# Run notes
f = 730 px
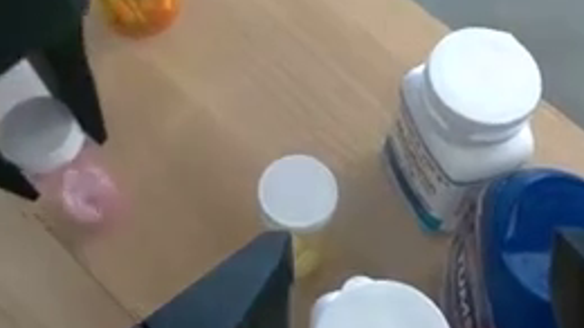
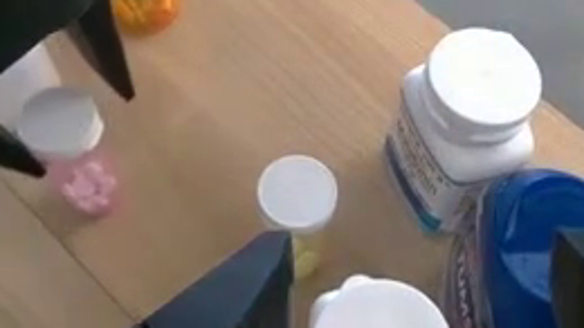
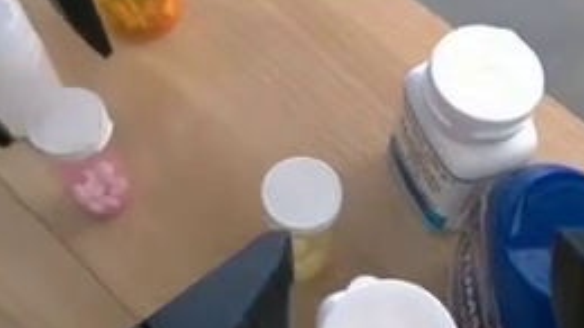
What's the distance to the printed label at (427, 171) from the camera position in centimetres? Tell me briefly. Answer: Its depth is about 26.6 cm.
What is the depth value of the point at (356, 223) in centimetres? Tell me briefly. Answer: About 30.3 cm from the camera.
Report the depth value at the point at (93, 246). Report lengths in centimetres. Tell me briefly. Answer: It's 29.8 cm away.
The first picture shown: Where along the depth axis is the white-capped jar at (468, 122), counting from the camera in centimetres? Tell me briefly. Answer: Maybe 23.1 cm.
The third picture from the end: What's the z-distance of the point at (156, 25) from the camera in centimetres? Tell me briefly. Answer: 34.2 cm, roughly.
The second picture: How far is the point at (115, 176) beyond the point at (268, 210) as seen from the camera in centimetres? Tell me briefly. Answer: Looks like 7.3 cm.
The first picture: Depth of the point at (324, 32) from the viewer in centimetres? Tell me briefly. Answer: 35.1 cm from the camera.
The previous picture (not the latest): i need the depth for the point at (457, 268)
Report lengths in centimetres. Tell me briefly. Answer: Around 25.5 cm.
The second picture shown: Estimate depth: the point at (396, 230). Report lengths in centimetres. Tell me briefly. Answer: Roughly 30.1 cm from the viewpoint.
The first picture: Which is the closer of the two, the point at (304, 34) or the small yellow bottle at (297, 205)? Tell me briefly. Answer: The small yellow bottle at (297, 205).
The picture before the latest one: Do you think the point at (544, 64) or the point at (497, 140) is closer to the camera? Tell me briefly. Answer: Looks like the point at (497, 140).
